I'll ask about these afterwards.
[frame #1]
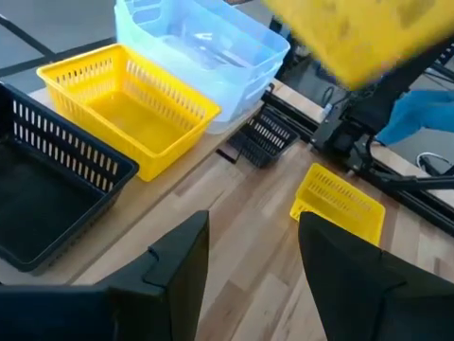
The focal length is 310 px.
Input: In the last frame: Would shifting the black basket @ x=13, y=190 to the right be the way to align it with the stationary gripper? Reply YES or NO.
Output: YES
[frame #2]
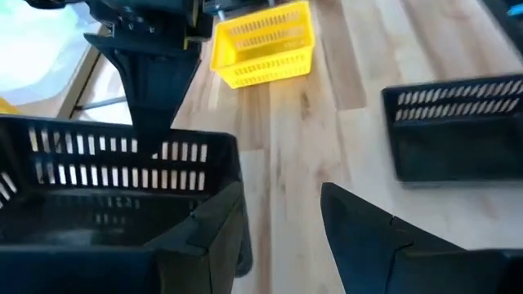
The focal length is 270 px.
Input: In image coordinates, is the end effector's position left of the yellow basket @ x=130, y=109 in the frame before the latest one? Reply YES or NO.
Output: NO
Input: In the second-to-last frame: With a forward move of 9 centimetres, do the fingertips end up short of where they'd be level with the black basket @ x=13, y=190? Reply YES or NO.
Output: YES
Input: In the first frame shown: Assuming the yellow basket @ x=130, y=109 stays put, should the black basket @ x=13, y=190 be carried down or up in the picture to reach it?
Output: up
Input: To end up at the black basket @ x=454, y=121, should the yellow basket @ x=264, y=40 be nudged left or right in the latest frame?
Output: right
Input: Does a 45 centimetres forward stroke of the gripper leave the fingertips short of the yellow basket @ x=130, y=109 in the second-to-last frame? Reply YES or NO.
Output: NO
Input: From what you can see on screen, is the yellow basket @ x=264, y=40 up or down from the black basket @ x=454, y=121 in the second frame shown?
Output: up
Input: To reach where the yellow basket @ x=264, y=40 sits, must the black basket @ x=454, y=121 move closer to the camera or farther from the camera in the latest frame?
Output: farther
